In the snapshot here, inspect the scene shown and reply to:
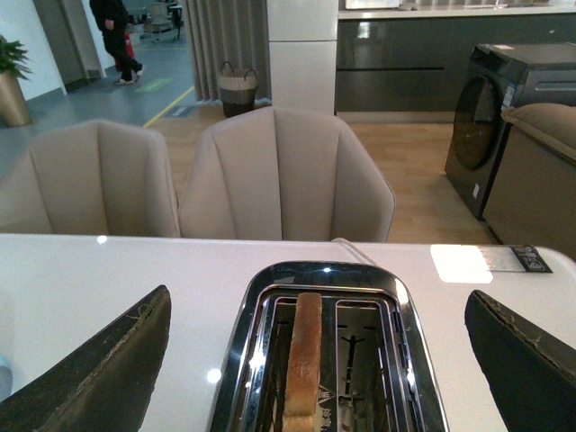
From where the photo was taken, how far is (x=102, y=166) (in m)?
0.845

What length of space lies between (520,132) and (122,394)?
1.933m

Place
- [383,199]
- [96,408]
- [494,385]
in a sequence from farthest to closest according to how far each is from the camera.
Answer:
[383,199], [494,385], [96,408]

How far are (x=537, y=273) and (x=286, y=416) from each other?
60.3cm

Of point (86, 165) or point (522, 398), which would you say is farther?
point (86, 165)

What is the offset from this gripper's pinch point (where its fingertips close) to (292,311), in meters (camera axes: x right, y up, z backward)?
(-0.004, -0.058, -0.216)

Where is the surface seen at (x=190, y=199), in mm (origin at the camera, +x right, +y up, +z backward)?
(-212, 45, -780)

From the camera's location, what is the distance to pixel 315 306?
24.4 cm

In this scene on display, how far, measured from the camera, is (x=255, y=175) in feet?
2.804

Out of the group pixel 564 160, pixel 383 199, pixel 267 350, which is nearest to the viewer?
pixel 267 350

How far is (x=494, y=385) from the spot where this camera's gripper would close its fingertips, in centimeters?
4.9

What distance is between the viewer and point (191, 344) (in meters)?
0.507

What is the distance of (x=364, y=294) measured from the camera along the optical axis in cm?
31.0

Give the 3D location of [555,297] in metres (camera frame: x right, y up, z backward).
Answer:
(0.431, -0.124, -0.570)

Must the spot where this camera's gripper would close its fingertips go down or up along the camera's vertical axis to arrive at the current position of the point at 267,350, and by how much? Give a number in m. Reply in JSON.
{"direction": "down", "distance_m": 0.077}

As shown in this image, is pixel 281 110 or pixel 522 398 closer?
pixel 522 398

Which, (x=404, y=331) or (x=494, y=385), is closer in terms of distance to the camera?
(x=494, y=385)

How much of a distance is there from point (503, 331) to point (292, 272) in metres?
0.258

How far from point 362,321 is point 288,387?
0.430ft

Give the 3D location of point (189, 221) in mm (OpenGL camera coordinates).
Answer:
(-211, -4, -770)

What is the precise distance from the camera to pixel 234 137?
828 mm

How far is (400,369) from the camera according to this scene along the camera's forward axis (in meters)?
0.252

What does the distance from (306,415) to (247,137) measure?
71.8cm

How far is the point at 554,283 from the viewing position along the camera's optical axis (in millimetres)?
595

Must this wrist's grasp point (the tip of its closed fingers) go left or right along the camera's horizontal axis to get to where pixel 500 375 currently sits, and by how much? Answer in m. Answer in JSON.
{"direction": "right", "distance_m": 0.043}

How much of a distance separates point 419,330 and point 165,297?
0.235 metres

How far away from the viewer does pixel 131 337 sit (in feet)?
0.253
